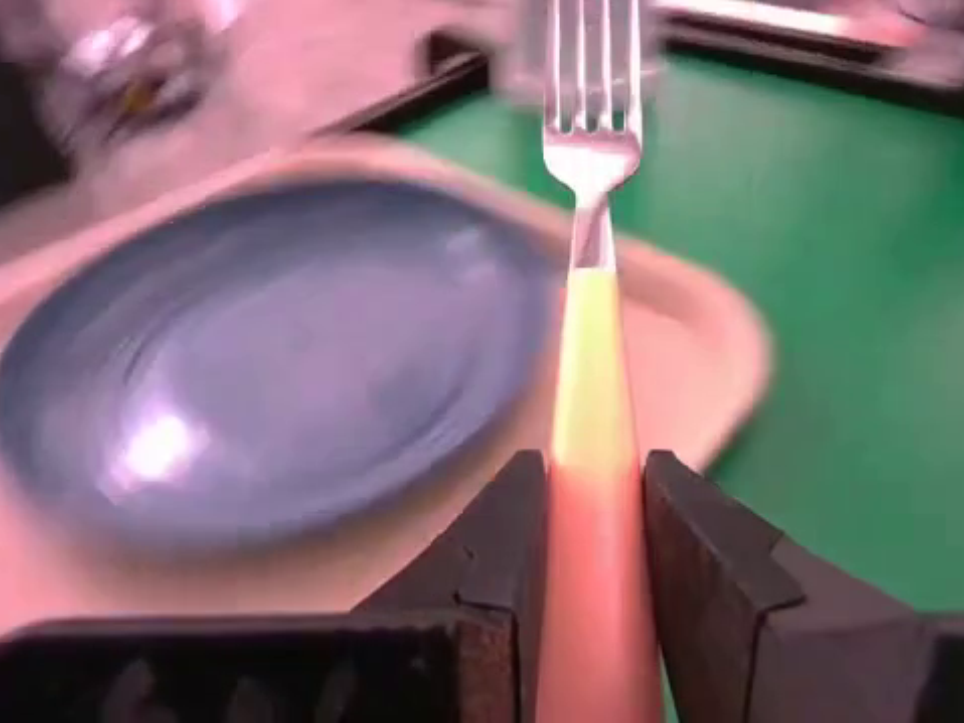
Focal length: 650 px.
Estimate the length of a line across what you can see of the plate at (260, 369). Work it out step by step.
Actual size ~ 24.2 cm
Edges: (4, 464), (545, 261)
Size in pixels = sqrt((545 - 4)**2 + (464 - 261)**2) = 578 px
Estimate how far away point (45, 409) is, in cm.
27.9
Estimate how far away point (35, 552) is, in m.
0.258
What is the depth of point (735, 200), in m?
0.429
